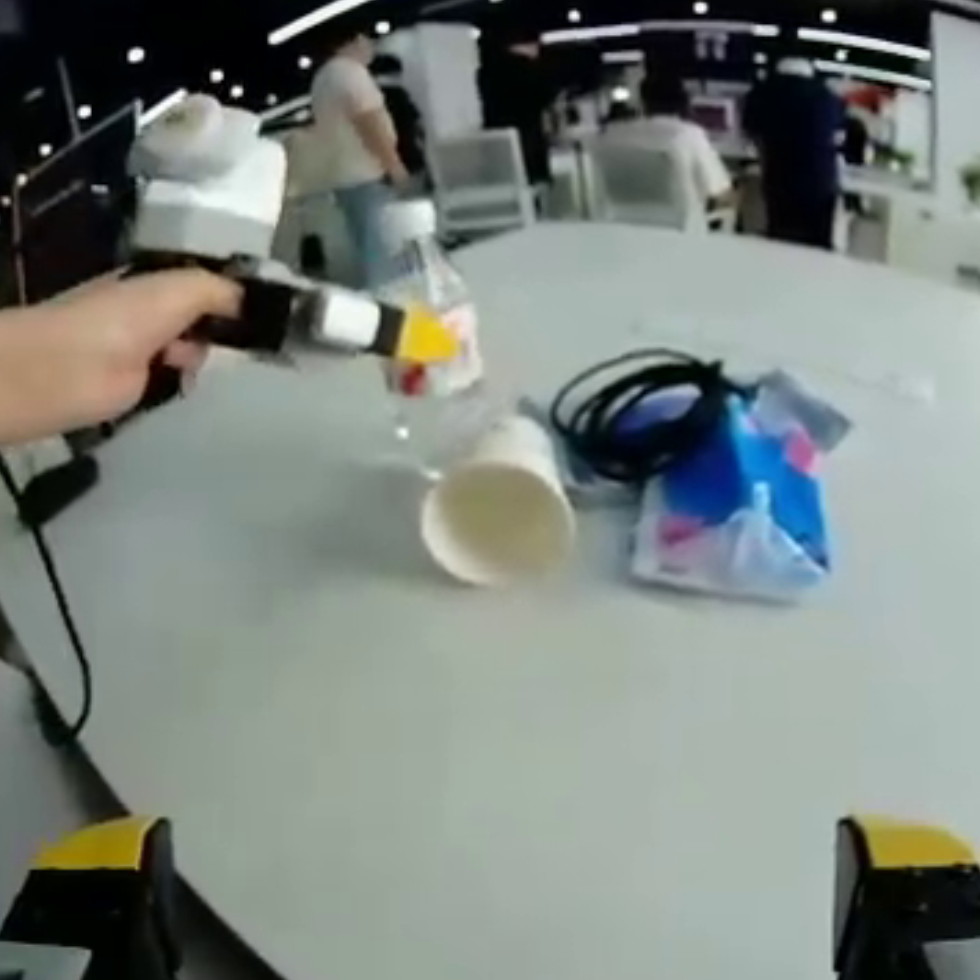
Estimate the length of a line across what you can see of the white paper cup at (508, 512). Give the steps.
True size ≈ 7.1 cm
Opposite edges: (453, 464), (561, 558)
Apparent size = √((561 − 453)² + (558 − 464)²) = 143 px
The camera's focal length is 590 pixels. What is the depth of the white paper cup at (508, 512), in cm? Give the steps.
Depth = focal length × true size / apparent size = 590 × 7.1 / 143 = 29.3 cm
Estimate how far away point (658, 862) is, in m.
0.18
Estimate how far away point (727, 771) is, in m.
0.20
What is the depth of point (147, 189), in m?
0.17
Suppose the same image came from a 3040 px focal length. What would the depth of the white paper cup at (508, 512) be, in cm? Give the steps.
Depth = focal length × true size / apparent size = 3040 × 7.1 / 143 = 150.9 cm
